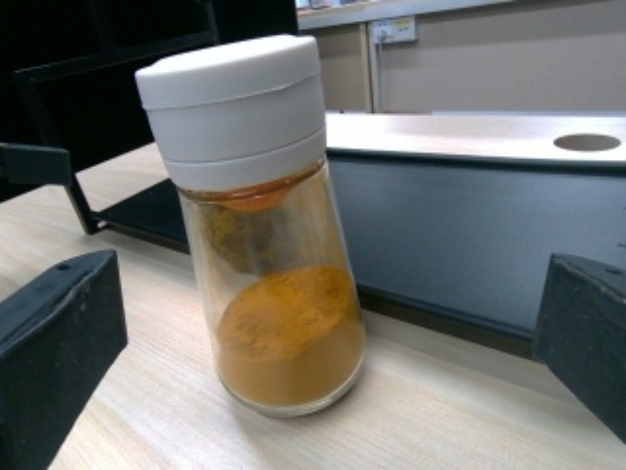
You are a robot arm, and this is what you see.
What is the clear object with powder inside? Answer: A glass spice jar
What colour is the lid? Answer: White
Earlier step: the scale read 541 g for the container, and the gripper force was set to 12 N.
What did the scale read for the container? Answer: The scale read 541 g.
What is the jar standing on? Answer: The jar is standing on a light wood-grain tabletop.
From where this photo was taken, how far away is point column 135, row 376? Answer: 19.5 centimeters
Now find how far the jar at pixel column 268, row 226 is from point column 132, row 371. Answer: 12.1 centimeters
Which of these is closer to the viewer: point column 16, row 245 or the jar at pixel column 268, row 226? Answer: the jar at pixel column 268, row 226
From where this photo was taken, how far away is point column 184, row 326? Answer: 22.5 centimeters
